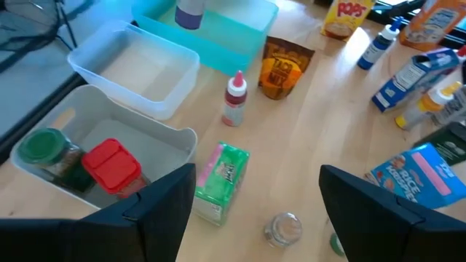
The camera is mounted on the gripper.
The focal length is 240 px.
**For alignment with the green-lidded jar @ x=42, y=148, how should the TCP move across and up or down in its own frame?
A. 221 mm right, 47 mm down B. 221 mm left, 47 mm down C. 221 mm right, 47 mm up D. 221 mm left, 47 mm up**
B.

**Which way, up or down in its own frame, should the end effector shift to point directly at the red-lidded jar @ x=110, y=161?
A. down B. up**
A.

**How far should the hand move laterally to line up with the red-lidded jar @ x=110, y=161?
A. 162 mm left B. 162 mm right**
A.

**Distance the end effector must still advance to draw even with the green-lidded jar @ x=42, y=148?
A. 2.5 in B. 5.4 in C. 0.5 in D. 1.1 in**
B.

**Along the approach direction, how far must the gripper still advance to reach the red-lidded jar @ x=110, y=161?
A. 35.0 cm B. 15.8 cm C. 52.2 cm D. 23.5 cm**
B.

